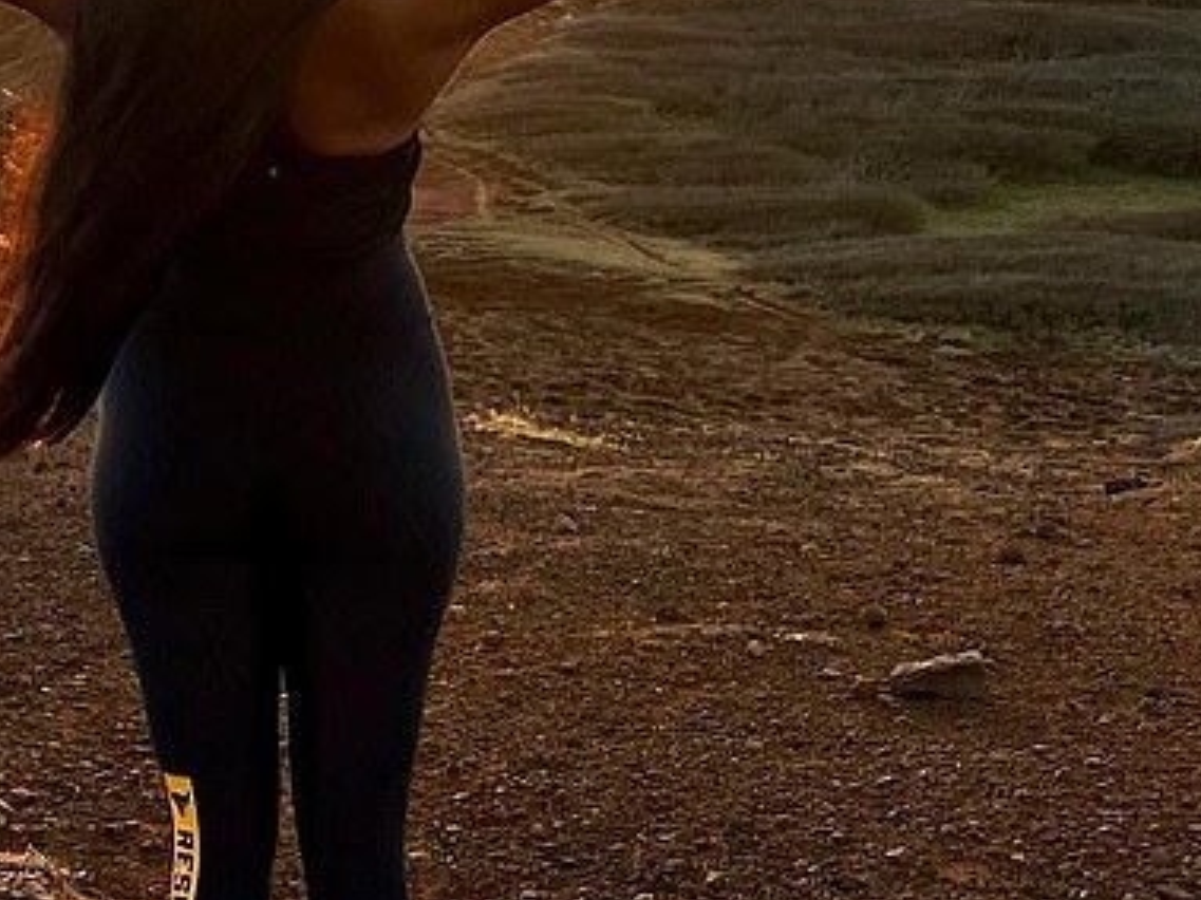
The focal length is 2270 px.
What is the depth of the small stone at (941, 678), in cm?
763.3
